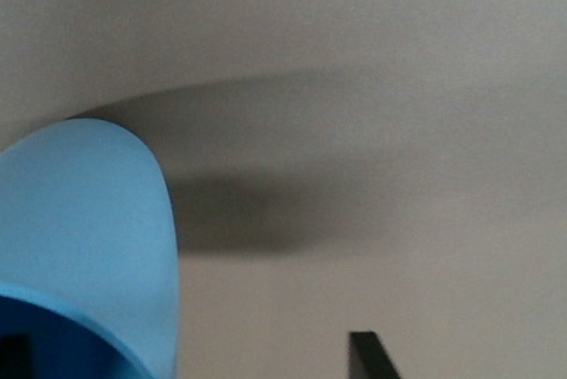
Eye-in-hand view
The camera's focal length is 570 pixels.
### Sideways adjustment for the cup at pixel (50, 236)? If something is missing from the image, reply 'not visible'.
Left by 2.9 cm.

